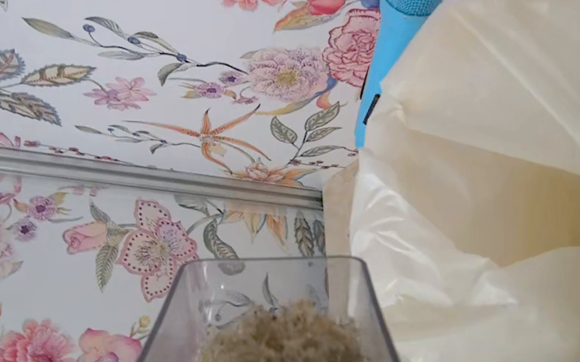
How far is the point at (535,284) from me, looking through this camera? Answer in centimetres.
24.8
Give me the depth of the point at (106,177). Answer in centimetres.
84.2
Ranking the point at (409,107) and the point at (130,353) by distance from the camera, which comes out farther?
point at (130,353)
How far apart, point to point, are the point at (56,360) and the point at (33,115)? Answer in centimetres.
35.6
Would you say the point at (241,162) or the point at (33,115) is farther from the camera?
point at (241,162)
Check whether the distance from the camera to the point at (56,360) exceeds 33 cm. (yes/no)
Yes.
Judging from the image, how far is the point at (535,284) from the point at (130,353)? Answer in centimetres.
70.4
